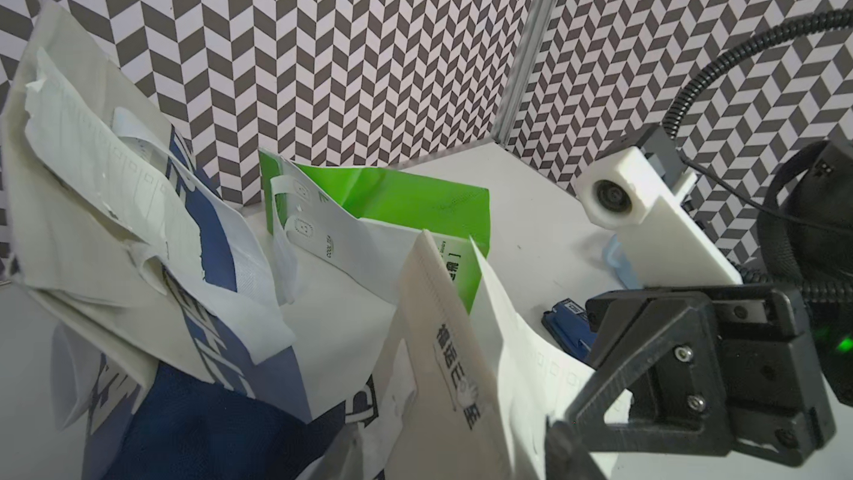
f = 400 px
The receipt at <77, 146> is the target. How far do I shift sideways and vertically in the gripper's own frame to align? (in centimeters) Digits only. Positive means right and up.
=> (-15, 3)
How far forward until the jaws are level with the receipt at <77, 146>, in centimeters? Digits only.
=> 10
